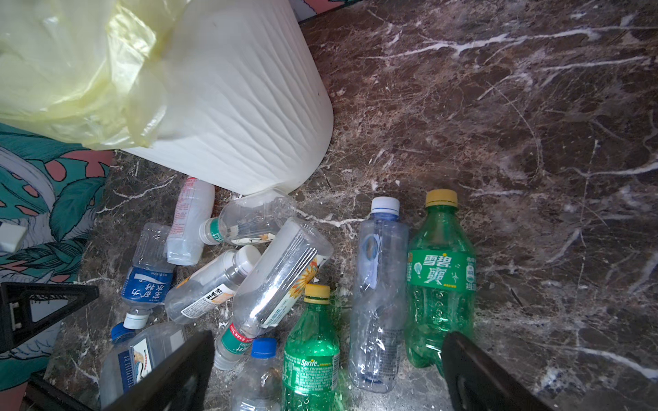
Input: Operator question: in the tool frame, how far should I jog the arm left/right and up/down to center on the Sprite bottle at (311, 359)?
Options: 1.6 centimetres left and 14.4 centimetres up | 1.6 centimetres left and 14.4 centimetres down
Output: 1.6 centimetres left and 14.4 centimetres down
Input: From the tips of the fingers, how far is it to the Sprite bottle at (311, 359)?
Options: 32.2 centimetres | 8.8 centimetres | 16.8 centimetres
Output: 16.8 centimetres
